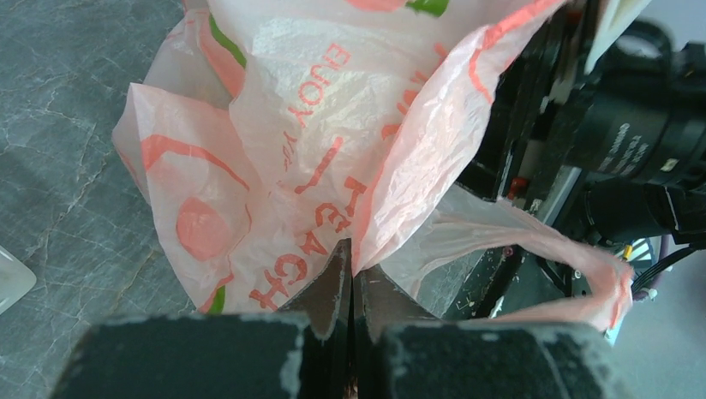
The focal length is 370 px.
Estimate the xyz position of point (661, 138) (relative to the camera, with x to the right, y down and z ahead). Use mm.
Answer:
(131, -26, 154)

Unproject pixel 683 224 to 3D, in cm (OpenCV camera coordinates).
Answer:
(25.8, 2.0, 28.3)

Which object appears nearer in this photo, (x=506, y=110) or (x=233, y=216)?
(x=233, y=216)

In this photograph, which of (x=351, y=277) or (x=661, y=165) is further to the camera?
(x=661, y=165)

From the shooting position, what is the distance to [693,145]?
151 millimetres

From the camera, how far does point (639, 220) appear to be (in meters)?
0.318

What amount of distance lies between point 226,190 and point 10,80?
164 millimetres

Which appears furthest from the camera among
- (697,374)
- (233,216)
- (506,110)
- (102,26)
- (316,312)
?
(697,374)

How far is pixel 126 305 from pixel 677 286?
0.532 meters

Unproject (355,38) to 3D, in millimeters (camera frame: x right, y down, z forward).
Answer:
(1, -48, 111)

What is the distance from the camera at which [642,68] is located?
0.155 m

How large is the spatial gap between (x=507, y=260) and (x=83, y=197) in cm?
32.0

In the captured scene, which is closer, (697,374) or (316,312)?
(316,312)

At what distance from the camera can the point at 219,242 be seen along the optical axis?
15.0cm

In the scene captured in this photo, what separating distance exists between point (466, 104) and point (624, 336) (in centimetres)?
37.1

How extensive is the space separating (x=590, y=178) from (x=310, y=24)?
367mm

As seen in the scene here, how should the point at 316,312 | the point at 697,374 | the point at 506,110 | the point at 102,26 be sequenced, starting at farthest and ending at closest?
the point at 697,374 → the point at 102,26 → the point at 506,110 → the point at 316,312

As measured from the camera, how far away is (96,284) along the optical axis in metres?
0.198

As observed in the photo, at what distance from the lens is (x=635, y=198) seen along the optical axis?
31.9cm

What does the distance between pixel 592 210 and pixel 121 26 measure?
41.5 cm

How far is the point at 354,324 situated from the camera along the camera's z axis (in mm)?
75

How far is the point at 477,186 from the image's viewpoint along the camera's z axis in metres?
0.216

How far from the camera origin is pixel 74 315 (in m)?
0.191
